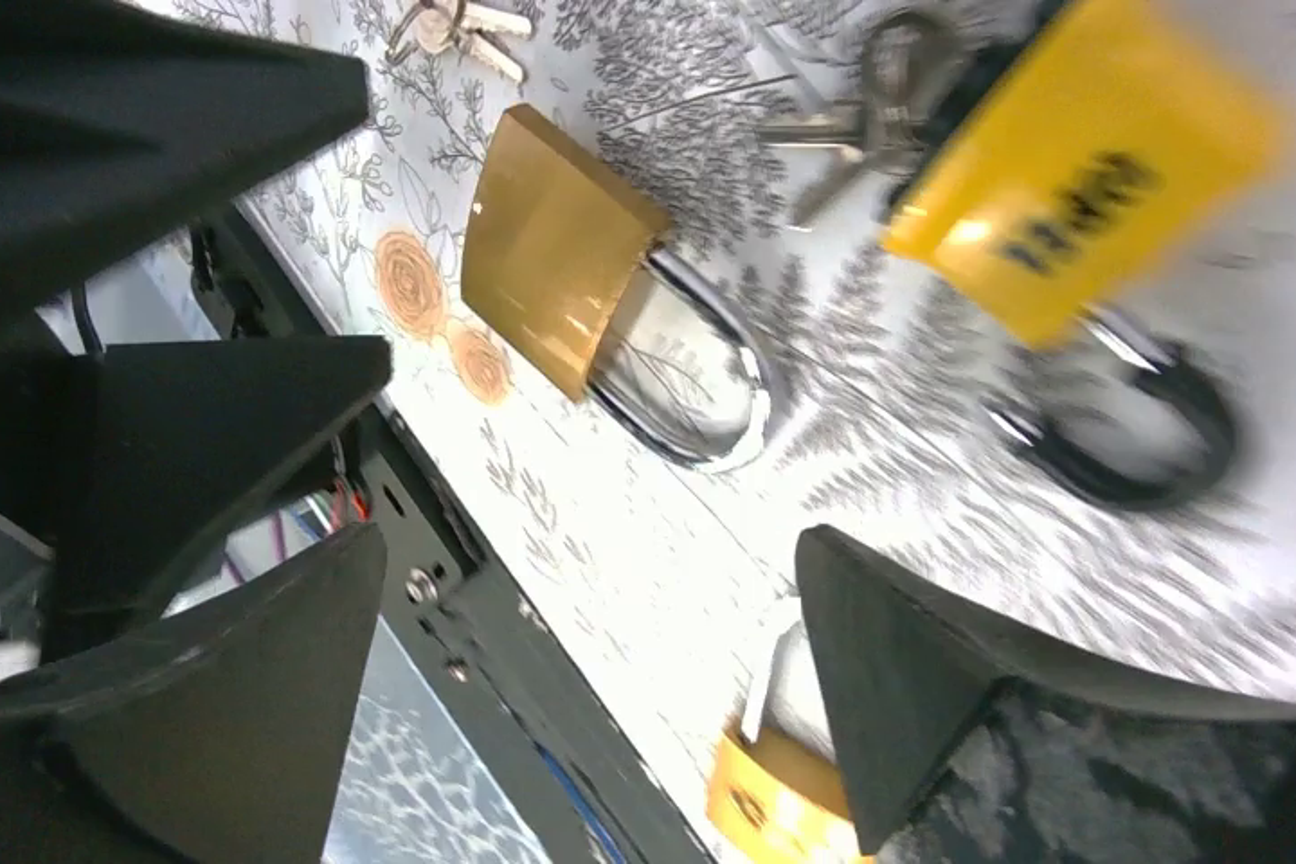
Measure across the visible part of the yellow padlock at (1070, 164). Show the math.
Actual size ~ 3.5 cm
Edges: (986, 94), (1171, 250)
Size in pixels = sqrt((1171 - 986)**2 + (250 - 94)**2) = 242 px
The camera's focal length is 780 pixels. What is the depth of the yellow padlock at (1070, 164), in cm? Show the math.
Distance from the camera = focal length * actual size / size in pixels = 780 * 3.5 / 242 = 11.3 cm
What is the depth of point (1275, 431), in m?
0.131
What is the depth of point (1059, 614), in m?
0.168
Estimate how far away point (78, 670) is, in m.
0.078
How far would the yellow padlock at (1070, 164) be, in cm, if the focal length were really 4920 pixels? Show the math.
Distance from the camera = focal length * actual size / size in pixels = 4920 * 3.5 / 242 = 71.2 cm
